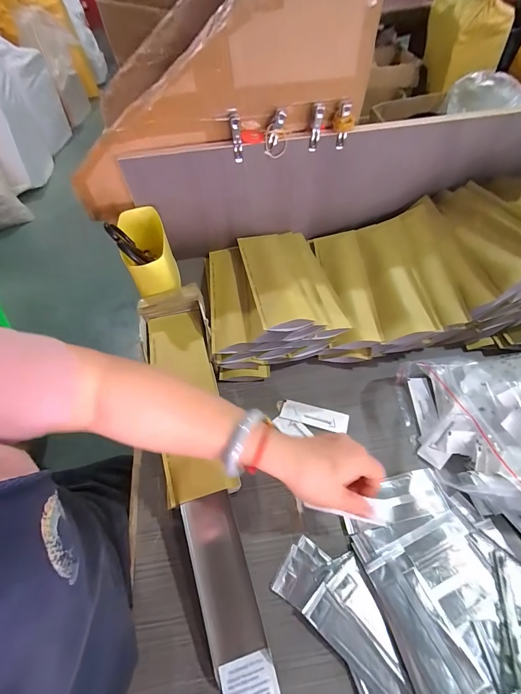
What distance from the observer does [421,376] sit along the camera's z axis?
44.9 cm

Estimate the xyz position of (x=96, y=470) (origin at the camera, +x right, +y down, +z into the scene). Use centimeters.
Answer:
(-23.8, 17.9, 44.9)

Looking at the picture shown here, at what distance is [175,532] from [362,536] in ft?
0.711

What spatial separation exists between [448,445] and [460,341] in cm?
18.0

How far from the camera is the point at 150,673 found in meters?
0.299

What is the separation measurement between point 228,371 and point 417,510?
29.6 cm

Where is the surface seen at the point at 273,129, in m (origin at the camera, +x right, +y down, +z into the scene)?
(0.020, -0.328, 0.466)

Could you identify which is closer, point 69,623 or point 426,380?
point 69,623

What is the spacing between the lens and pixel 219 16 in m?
0.390

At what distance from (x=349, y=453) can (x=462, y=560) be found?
18.2 cm

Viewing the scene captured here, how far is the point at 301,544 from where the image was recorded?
35.1 centimetres

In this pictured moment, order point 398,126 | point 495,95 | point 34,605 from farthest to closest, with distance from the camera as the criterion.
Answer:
point 495,95
point 398,126
point 34,605

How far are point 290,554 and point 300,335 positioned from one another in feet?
0.859

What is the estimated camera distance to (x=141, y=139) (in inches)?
18.67

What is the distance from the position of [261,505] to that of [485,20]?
6.930 ft

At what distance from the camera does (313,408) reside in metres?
0.441

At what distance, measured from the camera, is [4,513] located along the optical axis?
0.185 metres

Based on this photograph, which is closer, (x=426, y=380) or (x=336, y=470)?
(x=336, y=470)

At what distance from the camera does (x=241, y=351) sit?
438 millimetres

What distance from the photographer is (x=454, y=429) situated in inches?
15.07

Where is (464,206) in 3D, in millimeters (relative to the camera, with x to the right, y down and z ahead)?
(350, -240, 529)

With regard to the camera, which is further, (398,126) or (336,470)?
(398,126)

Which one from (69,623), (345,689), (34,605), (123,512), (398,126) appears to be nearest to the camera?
(34,605)
